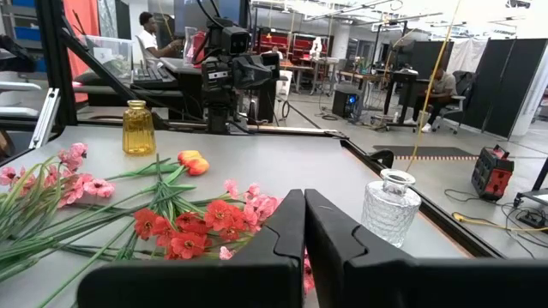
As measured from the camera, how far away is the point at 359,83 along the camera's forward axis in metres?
5.025

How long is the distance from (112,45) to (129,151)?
867 millimetres

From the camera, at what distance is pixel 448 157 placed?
12.652ft

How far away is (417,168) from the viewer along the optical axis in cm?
334.1

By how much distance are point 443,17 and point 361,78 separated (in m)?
1.568

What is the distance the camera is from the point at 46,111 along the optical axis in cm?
61.1

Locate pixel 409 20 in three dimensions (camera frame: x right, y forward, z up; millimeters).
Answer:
(2265, 4571, 2236)

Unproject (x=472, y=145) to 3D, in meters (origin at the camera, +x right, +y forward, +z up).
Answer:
(3.298, 4.532, 0.142)

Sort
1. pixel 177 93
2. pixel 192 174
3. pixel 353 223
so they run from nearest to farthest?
pixel 353 223 → pixel 192 174 → pixel 177 93

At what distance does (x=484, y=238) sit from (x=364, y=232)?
8.970ft

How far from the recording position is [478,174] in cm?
303.4

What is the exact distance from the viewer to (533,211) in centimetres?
265.8

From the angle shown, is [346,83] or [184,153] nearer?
[184,153]

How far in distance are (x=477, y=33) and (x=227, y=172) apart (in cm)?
549.2

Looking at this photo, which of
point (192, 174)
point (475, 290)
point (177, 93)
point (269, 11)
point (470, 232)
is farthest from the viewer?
point (269, 11)

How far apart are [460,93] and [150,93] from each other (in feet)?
16.960

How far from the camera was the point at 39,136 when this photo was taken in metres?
0.582

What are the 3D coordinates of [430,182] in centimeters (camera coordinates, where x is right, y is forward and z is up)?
(172.2, 299.9, -31.1)

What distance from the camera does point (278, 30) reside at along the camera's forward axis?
485.1 centimetres

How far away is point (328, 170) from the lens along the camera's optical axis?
0.611m

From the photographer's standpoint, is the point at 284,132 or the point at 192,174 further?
the point at 284,132

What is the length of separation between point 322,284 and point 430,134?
563.6 cm

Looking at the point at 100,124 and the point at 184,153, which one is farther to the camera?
the point at 100,124
